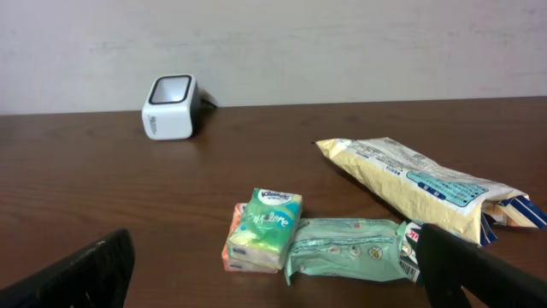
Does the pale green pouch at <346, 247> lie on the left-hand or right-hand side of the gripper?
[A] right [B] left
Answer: [A]
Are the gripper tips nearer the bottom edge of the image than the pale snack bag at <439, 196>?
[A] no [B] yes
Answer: [B]
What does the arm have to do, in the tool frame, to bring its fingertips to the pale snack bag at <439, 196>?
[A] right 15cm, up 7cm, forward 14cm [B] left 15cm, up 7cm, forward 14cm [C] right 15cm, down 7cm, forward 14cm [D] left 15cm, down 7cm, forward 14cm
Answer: [C]
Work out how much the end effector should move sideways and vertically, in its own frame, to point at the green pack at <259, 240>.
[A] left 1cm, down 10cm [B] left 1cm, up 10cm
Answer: [A]
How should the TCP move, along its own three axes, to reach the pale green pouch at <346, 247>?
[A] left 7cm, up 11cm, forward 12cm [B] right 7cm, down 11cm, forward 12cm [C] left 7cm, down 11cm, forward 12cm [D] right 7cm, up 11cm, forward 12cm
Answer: [B]
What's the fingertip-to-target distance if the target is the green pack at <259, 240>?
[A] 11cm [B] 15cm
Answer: [B]
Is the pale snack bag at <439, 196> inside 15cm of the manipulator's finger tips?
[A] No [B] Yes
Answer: [A]
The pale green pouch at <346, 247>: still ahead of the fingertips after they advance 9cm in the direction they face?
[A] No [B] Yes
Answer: [B]
